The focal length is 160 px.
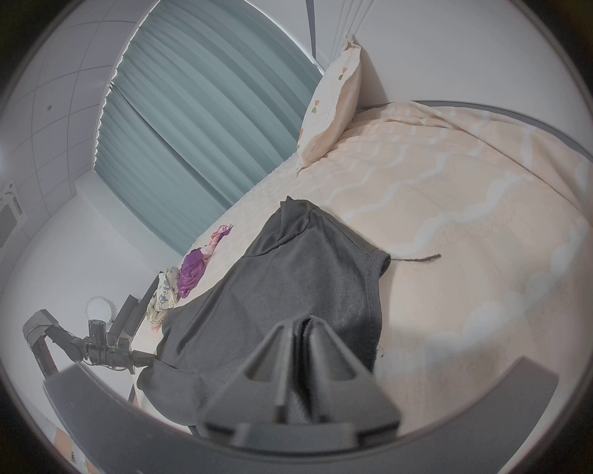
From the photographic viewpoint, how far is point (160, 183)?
1584 mm

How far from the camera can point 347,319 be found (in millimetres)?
102

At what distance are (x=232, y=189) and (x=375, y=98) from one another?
1.58 metres

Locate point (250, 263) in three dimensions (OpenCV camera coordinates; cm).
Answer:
(-7.4, 4.2, 25.6)

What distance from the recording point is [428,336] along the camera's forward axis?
0.211ft

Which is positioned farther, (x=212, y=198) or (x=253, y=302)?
(x=212, y=198)

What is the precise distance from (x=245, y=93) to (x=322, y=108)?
1.19 m

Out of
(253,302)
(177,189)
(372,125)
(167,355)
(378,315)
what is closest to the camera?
(378,315)

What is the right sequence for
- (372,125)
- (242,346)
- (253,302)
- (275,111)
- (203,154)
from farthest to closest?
(203,154) → (275,111) → (372,125) → (253,302) → (242,346)

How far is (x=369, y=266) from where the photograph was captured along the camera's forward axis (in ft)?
0.35

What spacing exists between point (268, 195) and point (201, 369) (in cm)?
53.5

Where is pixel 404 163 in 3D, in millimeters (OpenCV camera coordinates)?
(150, -103, 183)

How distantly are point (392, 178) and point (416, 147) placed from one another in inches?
3.20

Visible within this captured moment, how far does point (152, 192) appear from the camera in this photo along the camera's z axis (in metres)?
1.66

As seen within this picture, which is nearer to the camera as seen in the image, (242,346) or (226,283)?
(242,346)

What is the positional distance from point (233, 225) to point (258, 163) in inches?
42.44

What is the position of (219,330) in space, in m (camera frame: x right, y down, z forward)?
(-0.110, 0.133, 0.197)

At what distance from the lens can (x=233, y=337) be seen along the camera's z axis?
0.17 m

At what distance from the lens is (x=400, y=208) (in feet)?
0.46

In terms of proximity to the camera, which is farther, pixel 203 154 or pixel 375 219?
pixel 203 154

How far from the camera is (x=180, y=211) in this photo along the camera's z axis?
1839mm

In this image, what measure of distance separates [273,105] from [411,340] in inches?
62.98

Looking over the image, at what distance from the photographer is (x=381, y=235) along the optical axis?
0.455 ft
